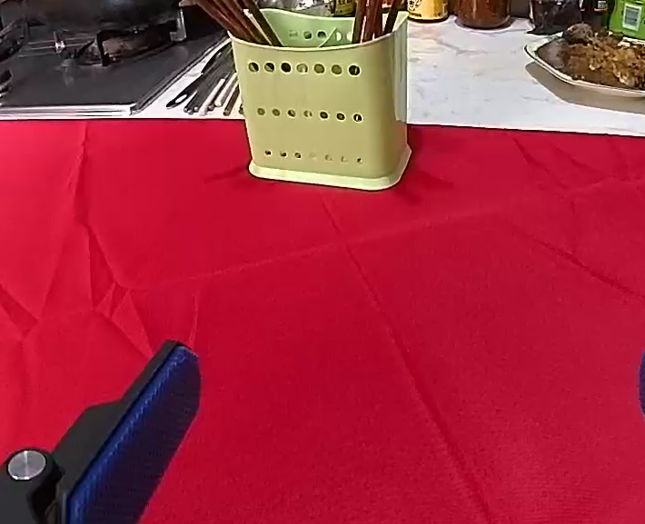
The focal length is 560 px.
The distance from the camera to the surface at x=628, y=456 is 10 inches.
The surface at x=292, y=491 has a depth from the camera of 11 inches.
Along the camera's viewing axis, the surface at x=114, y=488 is 3 inches out.
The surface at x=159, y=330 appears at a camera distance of 15 inches.
